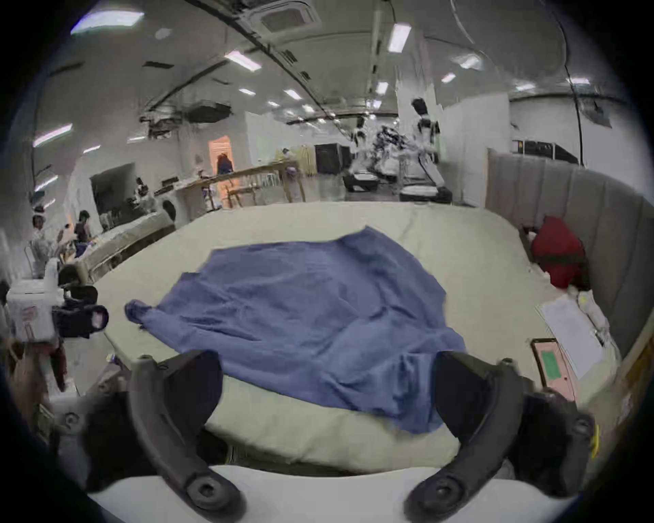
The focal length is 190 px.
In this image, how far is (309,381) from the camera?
0.218 metres

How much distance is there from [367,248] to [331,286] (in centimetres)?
13.1

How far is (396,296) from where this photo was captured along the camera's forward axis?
33.7 cm

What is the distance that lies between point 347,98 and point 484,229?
8.636m

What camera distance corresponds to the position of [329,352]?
0.249 metres

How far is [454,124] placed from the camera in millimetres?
2259

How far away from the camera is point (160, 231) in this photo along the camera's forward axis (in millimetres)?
1621

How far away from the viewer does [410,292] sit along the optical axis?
330 mm

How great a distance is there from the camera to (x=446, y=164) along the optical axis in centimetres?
287.5

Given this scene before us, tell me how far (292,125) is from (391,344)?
8.846 metres

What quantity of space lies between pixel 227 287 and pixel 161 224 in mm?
2020

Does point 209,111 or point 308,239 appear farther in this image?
point 209,111

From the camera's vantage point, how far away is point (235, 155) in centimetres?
609.1

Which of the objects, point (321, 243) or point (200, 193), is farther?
point (200, 193)

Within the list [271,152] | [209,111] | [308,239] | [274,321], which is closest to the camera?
[274,321]

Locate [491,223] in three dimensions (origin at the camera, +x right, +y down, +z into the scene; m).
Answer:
(0.752, -0.178, 0.665)

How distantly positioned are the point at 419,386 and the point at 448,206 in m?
1.038

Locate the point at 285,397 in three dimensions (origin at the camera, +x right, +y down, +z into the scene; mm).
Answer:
(-53, 174, 205)

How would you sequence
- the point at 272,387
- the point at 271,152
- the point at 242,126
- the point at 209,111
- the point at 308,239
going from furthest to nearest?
the point at 271,152 > the point at 242,126 > the point at 209,111 > the point at 308,239 > the point at 272,387

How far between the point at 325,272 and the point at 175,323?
0.340m

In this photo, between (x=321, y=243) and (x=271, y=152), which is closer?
(x=321, y=243)

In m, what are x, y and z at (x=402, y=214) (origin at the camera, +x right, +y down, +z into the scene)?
(0.345, -0.220, 0.830)

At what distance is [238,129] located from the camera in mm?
5526
